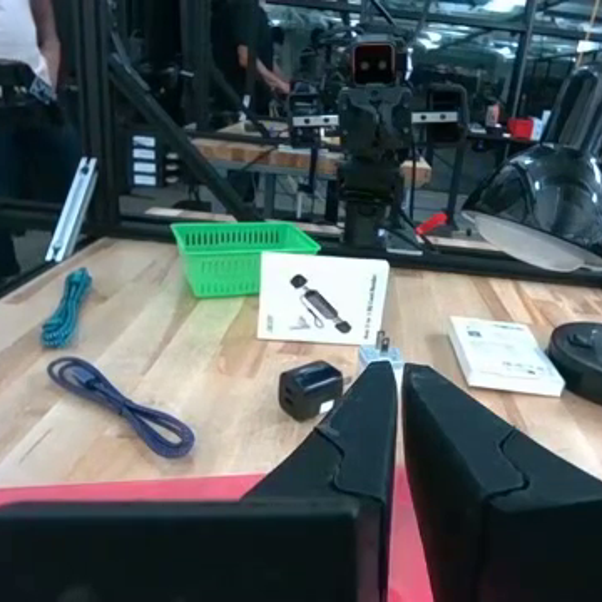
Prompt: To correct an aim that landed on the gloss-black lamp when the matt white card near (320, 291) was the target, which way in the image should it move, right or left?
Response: Left.

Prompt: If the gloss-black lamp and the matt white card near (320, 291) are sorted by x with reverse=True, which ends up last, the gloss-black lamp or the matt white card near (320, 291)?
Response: The matt white card.

